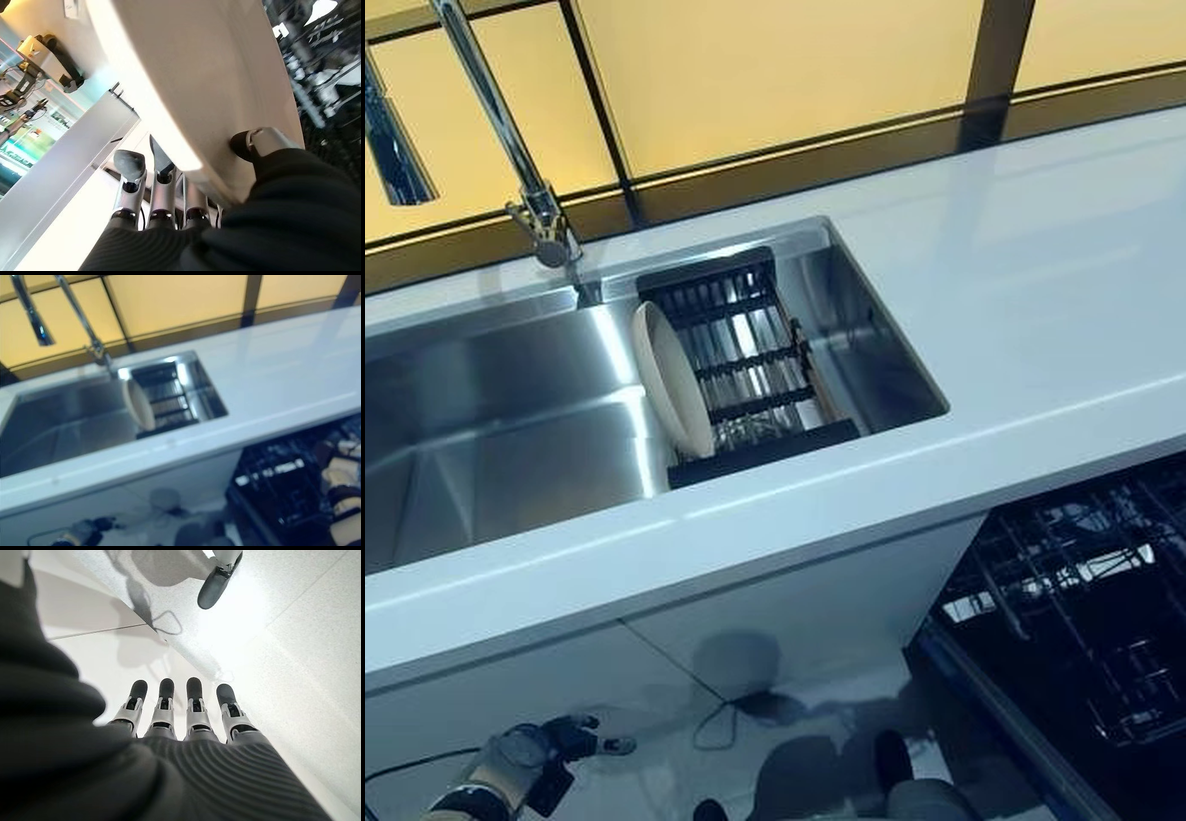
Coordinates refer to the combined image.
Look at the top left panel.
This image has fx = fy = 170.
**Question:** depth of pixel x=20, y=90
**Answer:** About 56.2 inches

